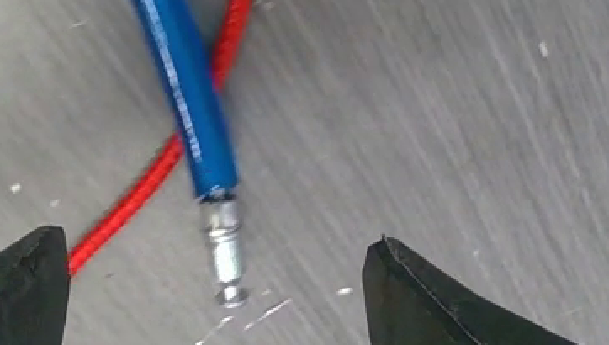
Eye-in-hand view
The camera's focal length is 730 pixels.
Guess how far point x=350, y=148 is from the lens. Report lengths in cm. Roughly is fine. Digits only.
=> 21
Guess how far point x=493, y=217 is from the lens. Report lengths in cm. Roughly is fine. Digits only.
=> 23
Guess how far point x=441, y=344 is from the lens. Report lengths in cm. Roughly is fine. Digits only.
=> 10
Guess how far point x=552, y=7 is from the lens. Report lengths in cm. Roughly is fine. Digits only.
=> 20
